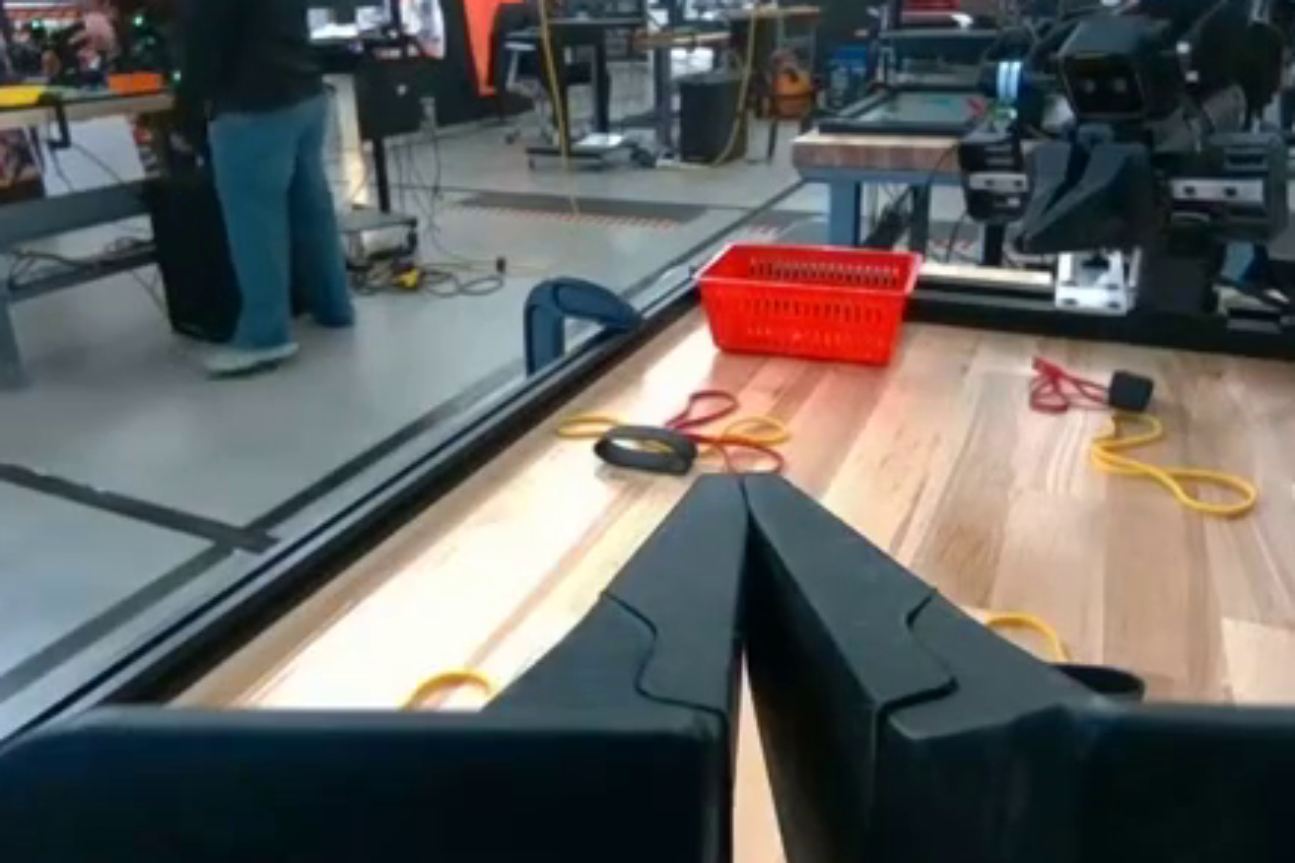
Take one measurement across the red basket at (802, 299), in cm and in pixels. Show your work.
Actual size ≈ 13.6 cm
Opposite edges: (706, 296), (904, 309)
Size in the image = √((904 − 706)² + (309 − 296)²) = 198 px
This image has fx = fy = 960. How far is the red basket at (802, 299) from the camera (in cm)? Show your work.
Depth = focal length × actual size ÷ size in the image = 960 × 13.6 ÷ 198 = 65.9 cm
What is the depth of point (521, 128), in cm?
605.4
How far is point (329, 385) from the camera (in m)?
2.986
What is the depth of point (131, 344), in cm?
338.5
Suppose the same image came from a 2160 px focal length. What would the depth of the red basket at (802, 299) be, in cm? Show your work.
Depth = focal length × actual size ÷ size in the image = 2160 × 13.6 ÷ 198 = 148.4 cm
